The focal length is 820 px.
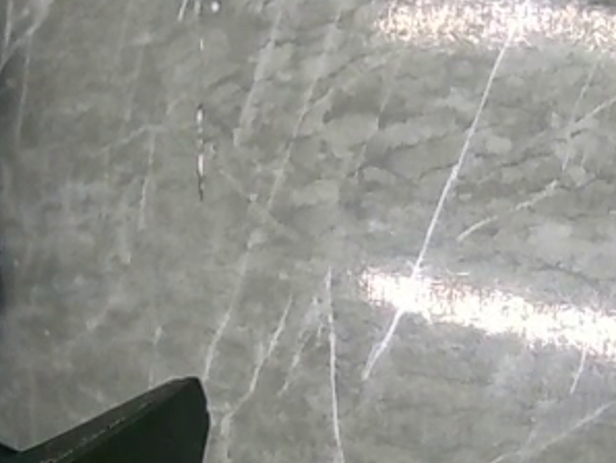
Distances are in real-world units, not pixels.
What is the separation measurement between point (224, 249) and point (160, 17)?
0.362 ft

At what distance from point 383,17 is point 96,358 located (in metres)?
0.251

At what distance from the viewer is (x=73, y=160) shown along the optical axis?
45.3 cm

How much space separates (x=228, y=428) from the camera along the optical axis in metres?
0.400

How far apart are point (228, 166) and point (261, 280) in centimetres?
5.3

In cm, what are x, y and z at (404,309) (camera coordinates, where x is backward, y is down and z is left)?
(-32.6, 3.1, -3.9)

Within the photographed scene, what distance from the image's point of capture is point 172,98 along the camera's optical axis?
400mm

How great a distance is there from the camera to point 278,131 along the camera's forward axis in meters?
0.360

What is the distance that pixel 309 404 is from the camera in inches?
14.36

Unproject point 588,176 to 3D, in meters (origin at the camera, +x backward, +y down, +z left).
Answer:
(-0.271, -0.019, -0.096)

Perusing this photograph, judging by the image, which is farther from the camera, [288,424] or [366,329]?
[288,424]

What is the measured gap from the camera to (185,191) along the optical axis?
401 millimetres

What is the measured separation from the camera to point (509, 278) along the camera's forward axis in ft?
0.964

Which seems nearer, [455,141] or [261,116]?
[455,141]

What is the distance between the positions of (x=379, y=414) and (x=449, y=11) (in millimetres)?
164

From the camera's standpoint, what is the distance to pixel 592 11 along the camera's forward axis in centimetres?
26.5

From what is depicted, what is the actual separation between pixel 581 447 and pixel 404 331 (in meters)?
0.085

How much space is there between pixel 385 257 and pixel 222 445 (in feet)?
0.462

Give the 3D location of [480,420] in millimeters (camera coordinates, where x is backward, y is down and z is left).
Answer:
(-307, 74, -67)

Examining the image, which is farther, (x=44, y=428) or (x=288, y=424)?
(x=44, y=428)

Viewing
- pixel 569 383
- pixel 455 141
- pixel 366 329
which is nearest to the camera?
pixel 569 383

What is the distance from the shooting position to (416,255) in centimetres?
32.0

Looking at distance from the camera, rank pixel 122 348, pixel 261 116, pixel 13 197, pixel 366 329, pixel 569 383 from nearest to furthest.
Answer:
1. pixel 569 383
2. pixel 366 329
3. pixel 261 116
4. pixel 122 348
5. pixel 13 197
